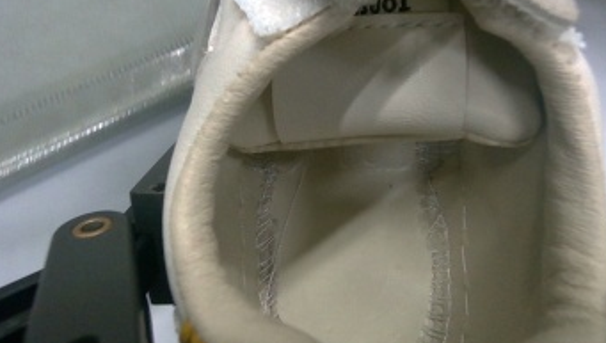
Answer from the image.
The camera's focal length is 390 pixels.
range point column 598, row 4 to point column 514, row 311 (cm): 19.7
point column 598, row 4 camera depth (cm): 18.6
distance from camera to point column 96, row 176 (cm): 14.7
sensor-to-point column 459, row 155 distance (cm): 9.2
point column 251, row 54 depth (cm): 5.5
spatial distance point column 459, row 155 to point column 441, row 100 (cm): 3.5
